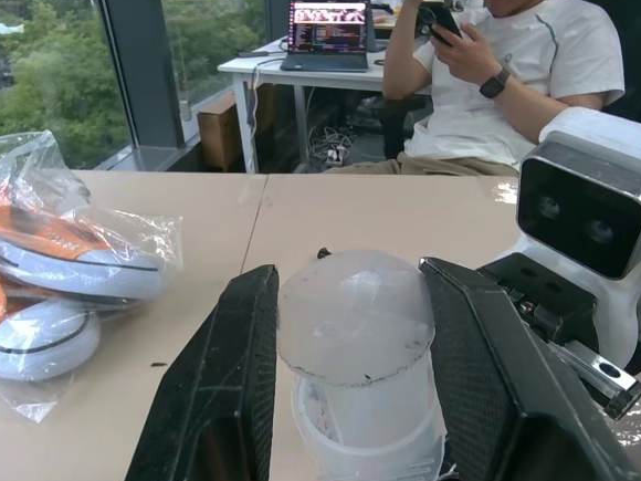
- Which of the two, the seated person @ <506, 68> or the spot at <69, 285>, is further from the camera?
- the seated person @ <506, 68>
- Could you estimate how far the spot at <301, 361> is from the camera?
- approximately 9.7 centimetres
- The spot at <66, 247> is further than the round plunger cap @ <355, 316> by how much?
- approximately 25.2 centimetres
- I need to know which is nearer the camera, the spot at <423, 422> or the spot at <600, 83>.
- the spot at <423, 422>
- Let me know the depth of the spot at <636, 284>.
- approximately 15.2 centimetres
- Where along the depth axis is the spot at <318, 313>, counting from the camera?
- approximately 10.2 centimetres
